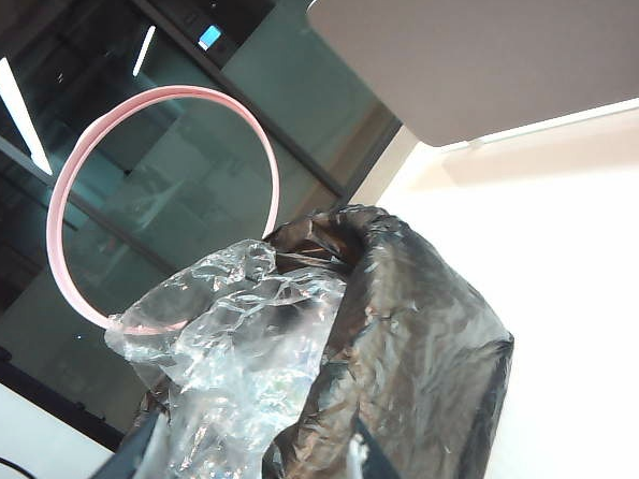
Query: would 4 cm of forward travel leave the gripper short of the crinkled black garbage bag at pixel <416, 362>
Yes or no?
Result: Yes
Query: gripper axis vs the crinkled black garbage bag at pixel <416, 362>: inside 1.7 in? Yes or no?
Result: No
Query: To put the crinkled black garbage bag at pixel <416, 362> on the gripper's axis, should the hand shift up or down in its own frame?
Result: Down
